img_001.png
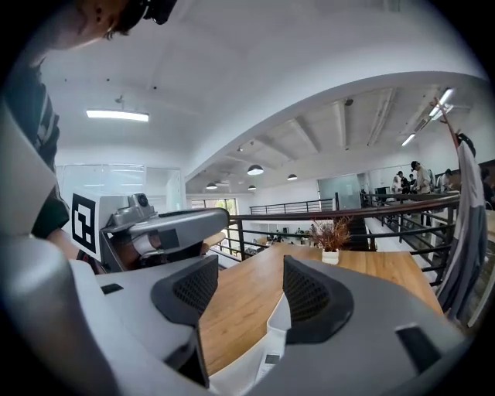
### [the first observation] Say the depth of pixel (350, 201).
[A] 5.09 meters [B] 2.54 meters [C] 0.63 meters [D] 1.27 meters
A

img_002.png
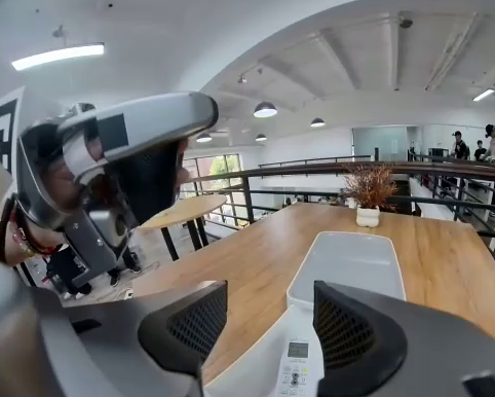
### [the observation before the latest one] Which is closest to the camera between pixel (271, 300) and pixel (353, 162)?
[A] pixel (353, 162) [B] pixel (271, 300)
B

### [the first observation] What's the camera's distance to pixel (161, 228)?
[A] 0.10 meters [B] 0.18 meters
A

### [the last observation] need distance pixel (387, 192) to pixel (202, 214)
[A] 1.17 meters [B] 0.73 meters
A

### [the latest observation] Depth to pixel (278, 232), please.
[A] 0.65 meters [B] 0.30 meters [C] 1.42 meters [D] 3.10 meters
A

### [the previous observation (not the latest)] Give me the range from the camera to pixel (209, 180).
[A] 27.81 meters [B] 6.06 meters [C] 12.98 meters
B

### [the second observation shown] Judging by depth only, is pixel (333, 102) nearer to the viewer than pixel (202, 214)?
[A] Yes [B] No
B

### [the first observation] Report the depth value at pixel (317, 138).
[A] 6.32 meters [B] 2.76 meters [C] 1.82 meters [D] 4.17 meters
D

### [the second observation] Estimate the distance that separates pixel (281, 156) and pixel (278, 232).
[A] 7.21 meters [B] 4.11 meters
A

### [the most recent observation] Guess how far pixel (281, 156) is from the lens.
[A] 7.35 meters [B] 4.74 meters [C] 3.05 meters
A

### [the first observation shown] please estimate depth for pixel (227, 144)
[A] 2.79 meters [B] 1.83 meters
B

